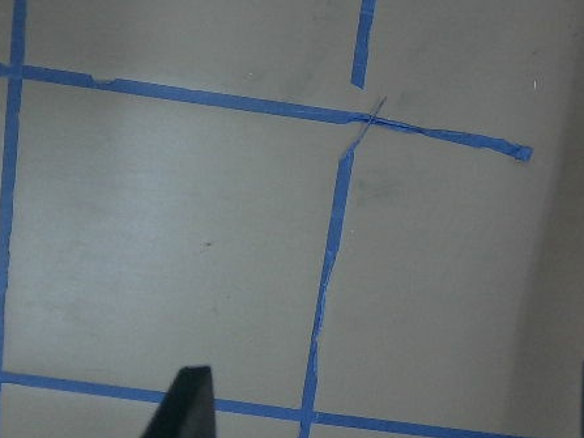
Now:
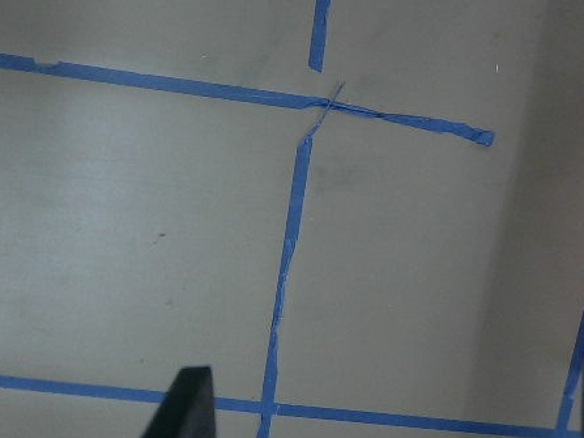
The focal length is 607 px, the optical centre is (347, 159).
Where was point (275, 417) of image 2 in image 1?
[314, 425]
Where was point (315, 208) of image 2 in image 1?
[356, 220]
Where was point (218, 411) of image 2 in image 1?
[259, 417]
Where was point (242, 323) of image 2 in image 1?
[283, 332]
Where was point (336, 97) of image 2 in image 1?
[377, 112]
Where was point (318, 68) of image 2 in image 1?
[360, 85]
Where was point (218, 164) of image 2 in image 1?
[263, 176]
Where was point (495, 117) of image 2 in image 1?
[533, 132]
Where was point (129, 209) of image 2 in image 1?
[178, 219]
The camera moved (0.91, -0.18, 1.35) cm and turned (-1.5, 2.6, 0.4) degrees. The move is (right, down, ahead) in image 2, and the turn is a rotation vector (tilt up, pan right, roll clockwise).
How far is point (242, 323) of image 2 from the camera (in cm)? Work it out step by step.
Same point in image 1: (283, 332)
Lens distortion: small
With the camera's turn undone = (283, 332) rotated by (1.5, -2.6, -0.4) degrees = (257, 316)
Shift in x = 257 - 242 = 15 px
Pixels from centre = 257 - 347 = -90 px
Depth = (focal length * move right - pixels from centre * move ahead) / shift = (607 * 0.91 - (-90) * 1.35) / 15 = (552.37 - (-121.5)) / 15 = 673.87 / 15 = 44.9 cm
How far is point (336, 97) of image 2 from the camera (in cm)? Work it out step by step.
Same point in image 1: (377, 112)
Lens distortion: small
With the camera's turn undone = (377, 112) rotated by (1.5, -2.6, -0.4) degrees = (349, 96)
Shift in x = 349 - 336 = 13 px
Pixels from centre = 349 - 347 = 2 px
Depth = (focal length * move right - pixels from centre * move ahead) / shift = (607 * 0.91 - 2 * 1.35) / 13 = (552.37 - 2.7) / 13 = 549.67 / 13 = 42.3 cm
